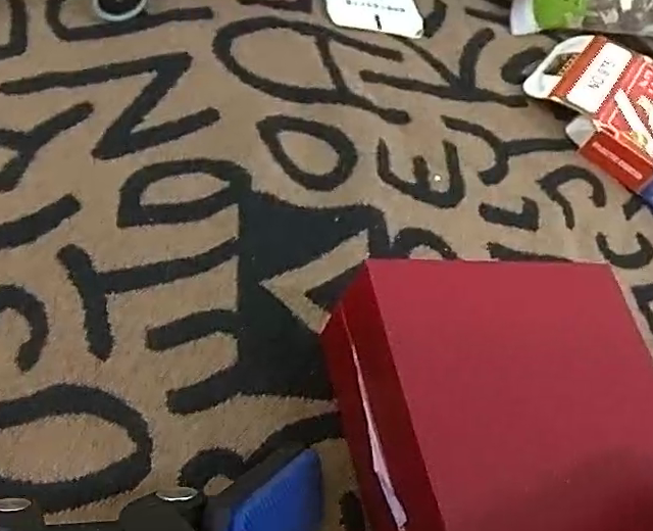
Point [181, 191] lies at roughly 7.7 inches from the camera.
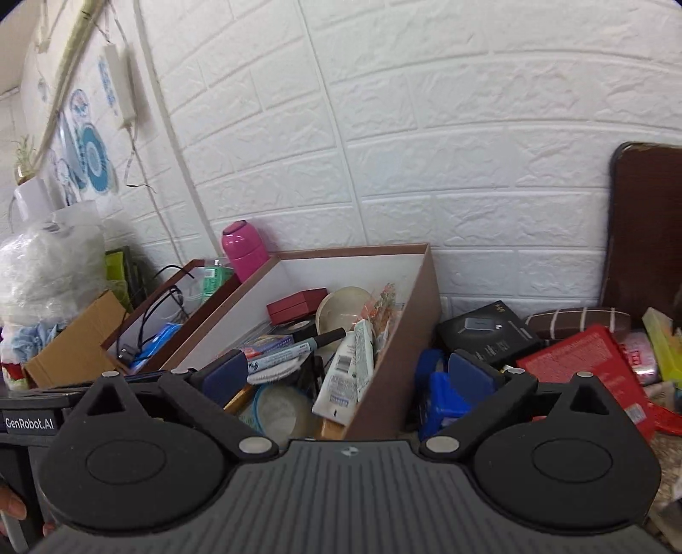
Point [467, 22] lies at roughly 9.2 inches from the camera.
